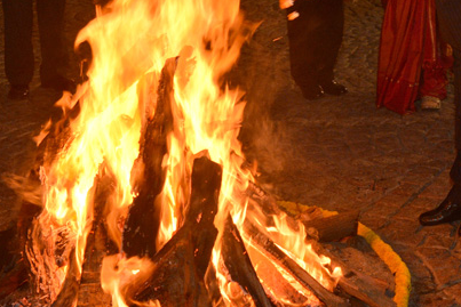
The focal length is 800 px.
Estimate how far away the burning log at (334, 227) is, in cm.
479.3
